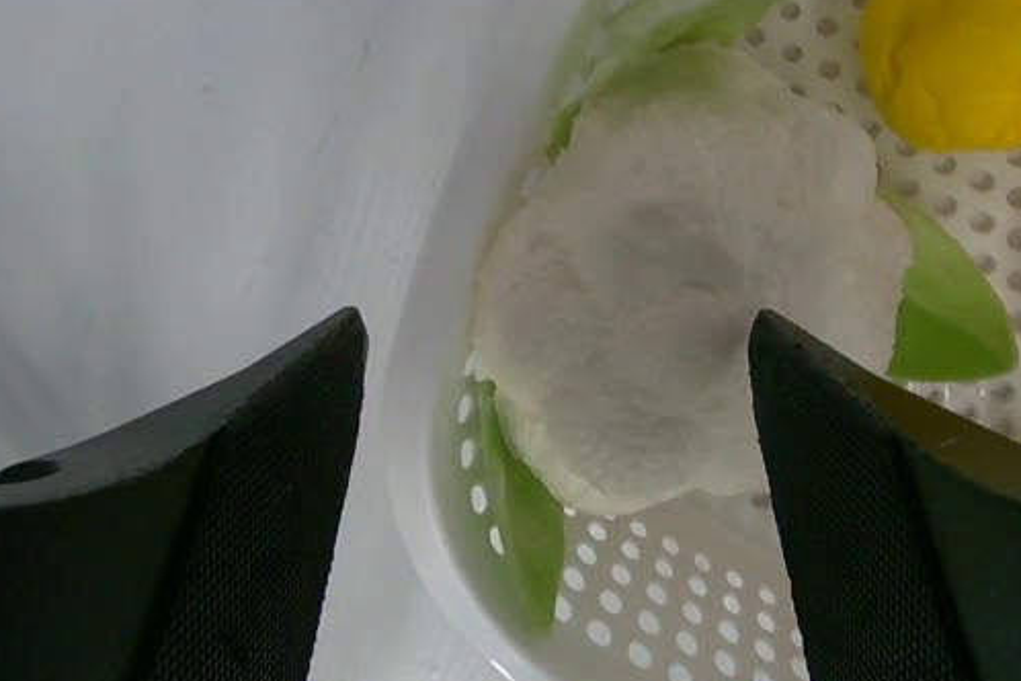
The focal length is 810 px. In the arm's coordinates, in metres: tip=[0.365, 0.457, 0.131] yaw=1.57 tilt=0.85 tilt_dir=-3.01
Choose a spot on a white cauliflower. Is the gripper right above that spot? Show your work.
White cauliflower: pixel (681, 290)
Going straight down, the gripper lands at: (563, 352)
Gap right in the picture ≈ 0.024 m
Gap up in the picture ≈ 0.014 m
Picture right, in the arm's axes = (cos(yaw), sin(yaw)) = (cos(1.57), sin(1.57)) = (0.001, 1.000)
Picture up, in the arm's axes = (-sin(yaw), cos(yaw)) = (-1.000, 0.001)
Move = gap right · picture right + gap up · picture up = 0.024 · (0.001, 1.000) + 0.014 · (-1.000, 0.001) = (-0.014, 0.024) m
Target = tip + move = (0.365, 0.457) + (-0.014, 0.024) = (0.351, 0.481) m
Length of the move = √((-0.014)² + 0.024²) = 0.028 m
Lined up (within 0.02 m)? 0.028 ≥ 0.02, so no
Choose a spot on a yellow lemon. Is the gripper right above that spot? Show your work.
Yellow lemon: pixel (1019, 13)
Going straight down, the gripper lands at: (563, 352)
Gap right in the picture ≈ 0.098 m
Gap up in the picture ≈ 0.072 m
Picture right, in the arm's axes = (cos(yaw), sin(yaw)) = (cos(1.57), sin(1.57)) = (0.001, 1.000)
Picture up, in the arm's axes = (-sin(yaw), cos(yaw)) = (-1.000, 0.001)
Move = gap right · picture right + gap up · picture up = 0.098 · (0.001, 1.000) + 0.072 · (-1.000, 0.001) = (-0.072, 0.098) m
Target = tip + move = (0.365, 0.457) + (-0.072, 0.098) = (0.293, 0.555) m
Length of the move = √((-0.072)² + 0.098²) = 0.122 m
Lined up (within 0.02 m)? 0.122 ≥ 0.02, so no
